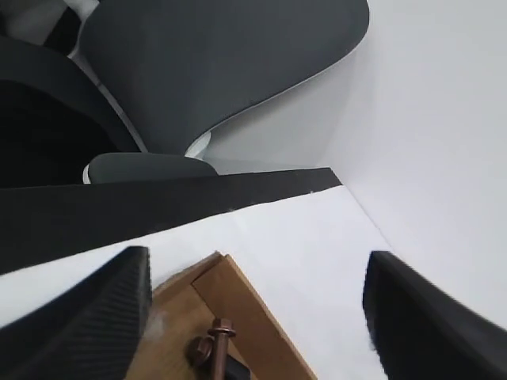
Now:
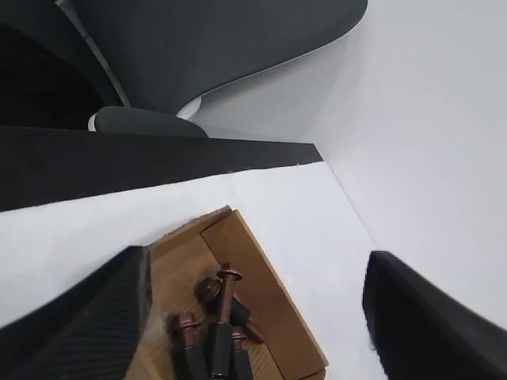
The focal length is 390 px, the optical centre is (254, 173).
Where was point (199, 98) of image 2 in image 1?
[208, 133]
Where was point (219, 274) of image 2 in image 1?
[210, 332]
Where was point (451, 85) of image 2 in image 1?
[470, 93]
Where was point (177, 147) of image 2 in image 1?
[168, 191]
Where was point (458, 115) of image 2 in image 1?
[482, 124]
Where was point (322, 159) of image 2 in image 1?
[340, 183]
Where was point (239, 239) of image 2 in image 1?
[234, 288]
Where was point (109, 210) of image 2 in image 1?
[84, 271]
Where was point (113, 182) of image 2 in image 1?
[89, 239]
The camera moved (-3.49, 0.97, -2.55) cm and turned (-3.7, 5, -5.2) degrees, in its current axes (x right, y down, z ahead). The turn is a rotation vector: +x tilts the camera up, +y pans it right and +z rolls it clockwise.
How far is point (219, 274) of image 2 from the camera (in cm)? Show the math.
In image 1: (210, 332)
Lens distortion: small
Corrected for the turn = (210, 332) rotated by (3.7, -5, 5.2) degrees = (164, 299)
Shift in x = 164 - 219 = -55 px
Pixels from centre = 164 - 254 = -90 px
Depth = (focal length * move right - pixels from centre * move ahead) / shift = (390 * (-3.49) - (-90) * (-2.55)) / (-55) = (-1361.1 - 229.5) / (-55) = -1590.6 / (-55) = 28.9 cm
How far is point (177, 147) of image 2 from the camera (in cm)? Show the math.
In image 1: (168, 191)
Lens distortion: small
Corrected for the turn = (168, 191) rotated by (3.7, -5, 5.2) degrees = (131, 156)
Shift in x = 131 - 177 = -46 px
Pixels from centre = 131 - 254 = -123 px
Depth = (focal length * move right - pixels from centre * move ahead) / shift = (390 * (-3.49) - (-123) * (-2.55)) / (-46) = (-1361.1 - 313.65) / (-46) = -1674.75 / (-46) = 36.4 cm
